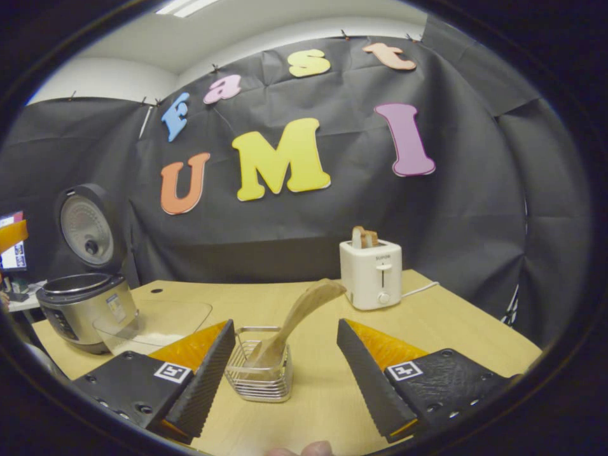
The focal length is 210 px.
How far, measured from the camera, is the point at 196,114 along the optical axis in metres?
0.838

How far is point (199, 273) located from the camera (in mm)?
816

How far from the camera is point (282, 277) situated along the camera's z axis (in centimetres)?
74.6

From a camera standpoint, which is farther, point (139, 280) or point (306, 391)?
point (139, 280)

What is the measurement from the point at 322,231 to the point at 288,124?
467 mm

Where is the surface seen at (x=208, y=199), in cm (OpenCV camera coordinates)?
(-38.7, -14.2, 79.1)

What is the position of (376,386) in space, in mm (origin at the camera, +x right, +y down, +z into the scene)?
(35, 76, 61)

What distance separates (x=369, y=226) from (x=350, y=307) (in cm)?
30.4

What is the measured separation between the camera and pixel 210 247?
30.71 inches

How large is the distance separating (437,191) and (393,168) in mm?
177

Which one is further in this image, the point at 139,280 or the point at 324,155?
the point at 139,280

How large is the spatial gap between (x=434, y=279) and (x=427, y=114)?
0.670 meters

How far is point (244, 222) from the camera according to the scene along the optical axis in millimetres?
745

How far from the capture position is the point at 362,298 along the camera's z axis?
452 mm

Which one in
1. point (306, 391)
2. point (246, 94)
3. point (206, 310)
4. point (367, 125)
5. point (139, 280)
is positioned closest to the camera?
point (306, 391)

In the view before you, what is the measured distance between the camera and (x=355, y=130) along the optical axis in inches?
25.25

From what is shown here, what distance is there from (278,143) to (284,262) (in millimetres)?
493

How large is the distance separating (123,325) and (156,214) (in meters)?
0.787

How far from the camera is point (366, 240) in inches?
20.86

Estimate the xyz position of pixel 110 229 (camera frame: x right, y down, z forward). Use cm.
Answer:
(-39.1, -0.9, 29.1)

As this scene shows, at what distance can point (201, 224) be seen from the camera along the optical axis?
31.19 inches

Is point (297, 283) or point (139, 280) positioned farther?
point (139, 280)

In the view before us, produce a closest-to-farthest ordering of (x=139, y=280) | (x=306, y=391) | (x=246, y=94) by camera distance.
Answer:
(x=306, y=391)
(x=246, y=94)
(x=139, y=280)
